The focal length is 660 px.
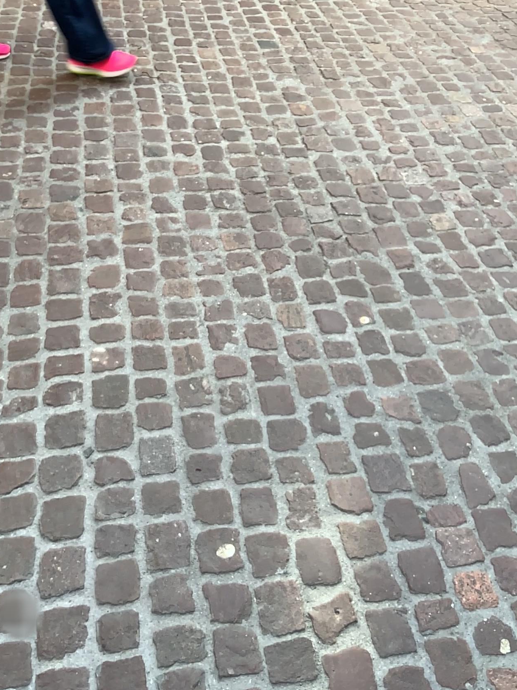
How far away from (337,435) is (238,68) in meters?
2.03

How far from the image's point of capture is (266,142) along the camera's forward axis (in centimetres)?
257

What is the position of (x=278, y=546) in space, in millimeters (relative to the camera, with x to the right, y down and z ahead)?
(44, 442, 1458)

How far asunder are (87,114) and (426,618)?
2.15 metres

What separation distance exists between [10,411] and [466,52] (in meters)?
2.91

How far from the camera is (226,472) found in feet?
5.16

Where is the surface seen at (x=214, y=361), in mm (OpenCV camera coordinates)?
(-122, 46, 1799)

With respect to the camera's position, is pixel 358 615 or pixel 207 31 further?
pixel 207 31

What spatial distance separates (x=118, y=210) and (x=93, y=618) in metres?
1.32

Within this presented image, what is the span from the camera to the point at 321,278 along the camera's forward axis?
207cm

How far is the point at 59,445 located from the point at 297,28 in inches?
107

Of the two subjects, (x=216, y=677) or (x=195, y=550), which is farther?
(x=195, y=550)

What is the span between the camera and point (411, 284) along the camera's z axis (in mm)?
2080

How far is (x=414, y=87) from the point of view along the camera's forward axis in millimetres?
3028

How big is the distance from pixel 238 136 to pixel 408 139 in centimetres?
70

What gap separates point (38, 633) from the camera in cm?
131

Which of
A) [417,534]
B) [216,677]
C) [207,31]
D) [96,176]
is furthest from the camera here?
[207,31]

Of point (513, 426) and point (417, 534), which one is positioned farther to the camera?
point (513, 426)

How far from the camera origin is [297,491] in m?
1.55

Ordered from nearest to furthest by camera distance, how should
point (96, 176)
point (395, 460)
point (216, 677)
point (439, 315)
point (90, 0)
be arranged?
point (216, 677)
point (395, 460)
point (439, 315)
point (96, 176)
point (90, 0)

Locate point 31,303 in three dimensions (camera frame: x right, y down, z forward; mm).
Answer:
(-652, -120, 1884)

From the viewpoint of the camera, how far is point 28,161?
91.5 inches

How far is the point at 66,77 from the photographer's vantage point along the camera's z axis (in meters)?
2.75
